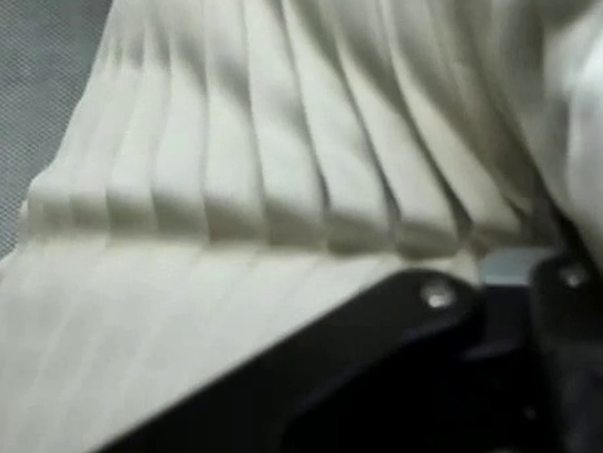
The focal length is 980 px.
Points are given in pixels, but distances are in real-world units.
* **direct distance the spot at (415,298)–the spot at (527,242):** 2.9 cm
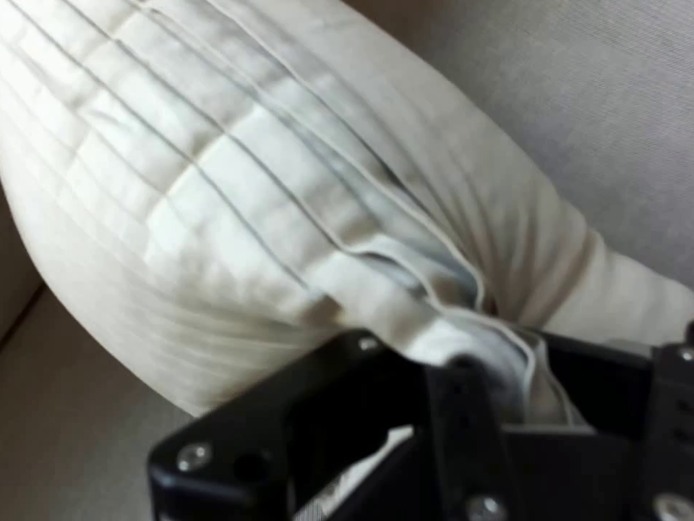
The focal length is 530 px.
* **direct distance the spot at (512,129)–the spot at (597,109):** 5.1 cm
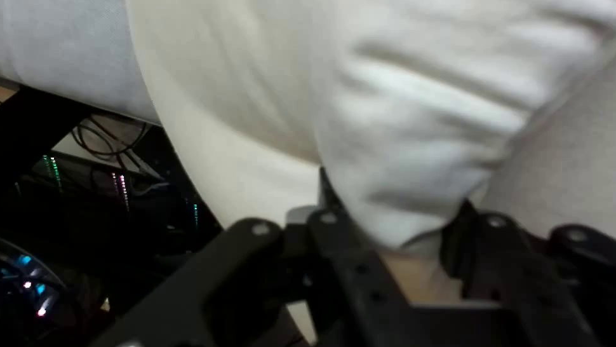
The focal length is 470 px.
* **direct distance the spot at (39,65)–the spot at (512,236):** 42.4 cm
